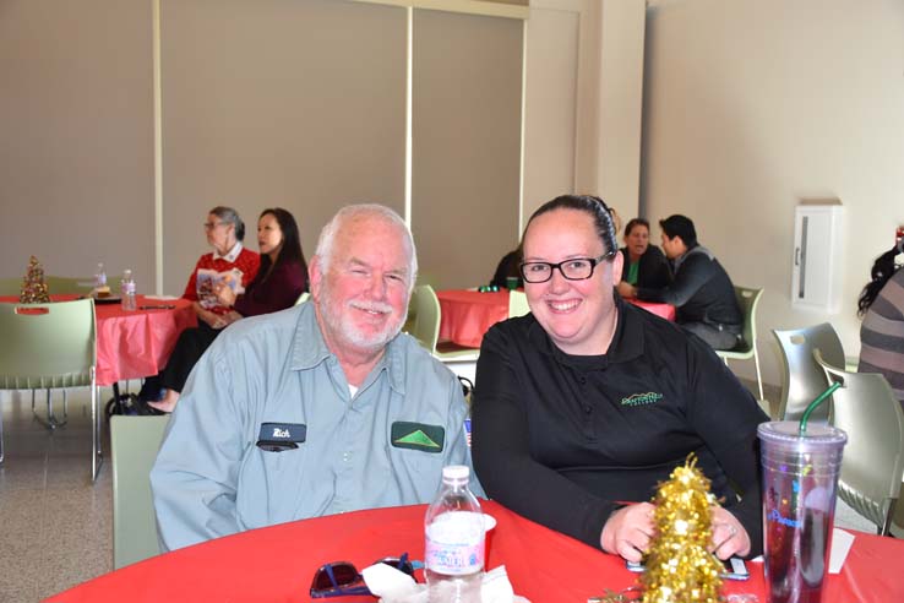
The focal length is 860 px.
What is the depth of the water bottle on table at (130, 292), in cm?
539.8
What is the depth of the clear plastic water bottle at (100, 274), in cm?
606.2
